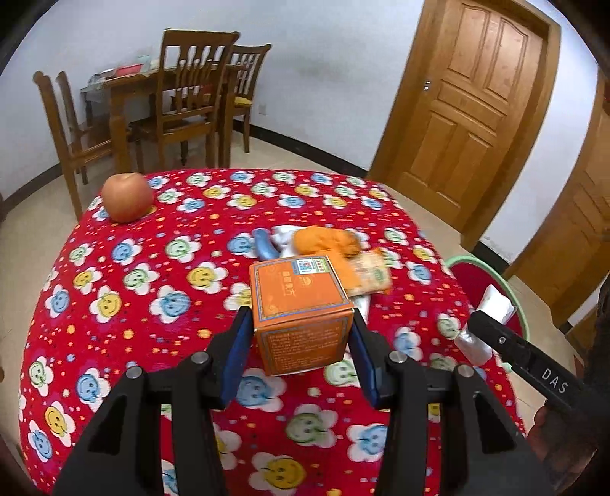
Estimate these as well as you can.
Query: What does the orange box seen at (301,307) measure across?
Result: roughly 0.042m
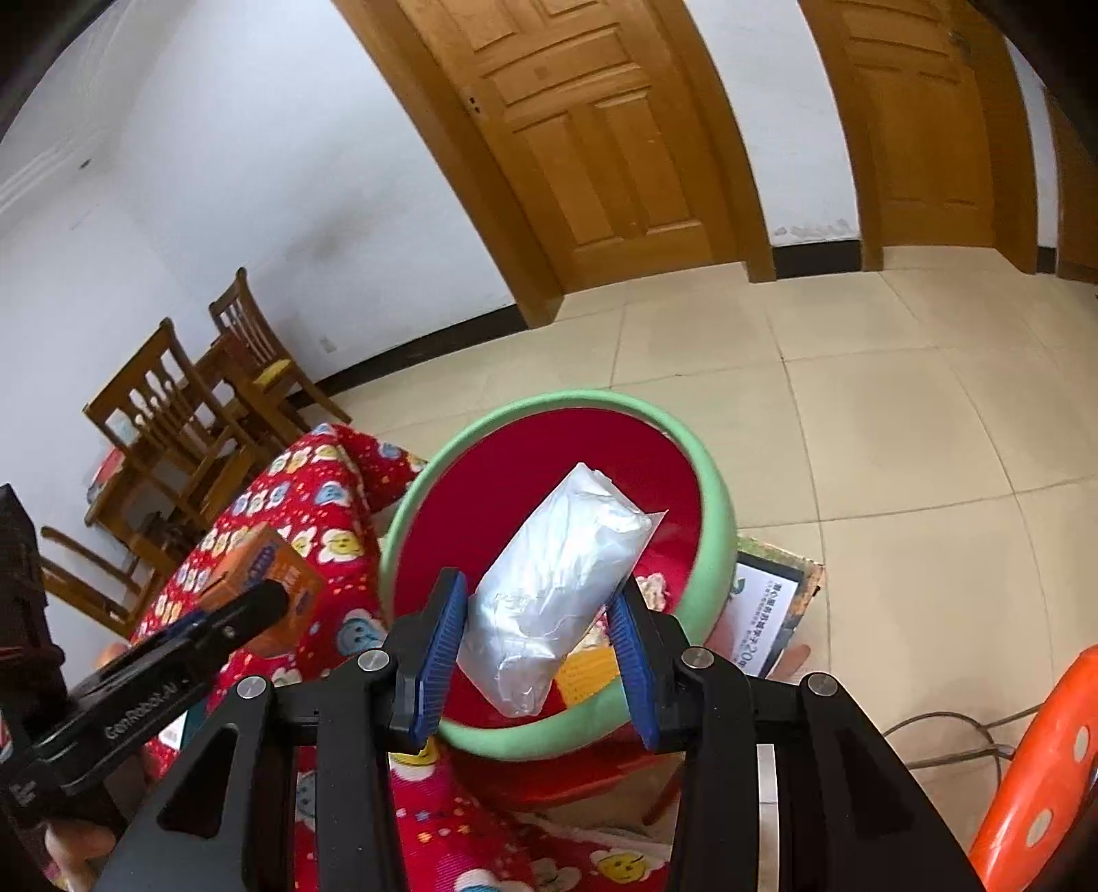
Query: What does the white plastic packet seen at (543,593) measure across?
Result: roughly 0.030m
